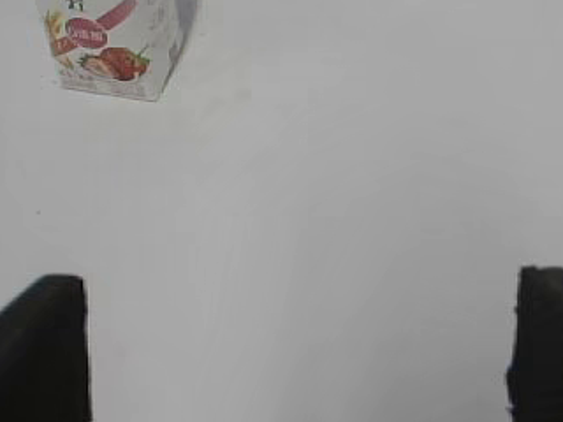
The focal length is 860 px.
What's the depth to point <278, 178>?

42.3 centimeters.

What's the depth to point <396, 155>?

42.6 centimeters.

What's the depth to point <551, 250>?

39.3 centimeters.

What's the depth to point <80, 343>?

11.9 centimeters.

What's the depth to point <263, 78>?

45.7 centimeters.

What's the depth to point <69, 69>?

44.0 centimeters.

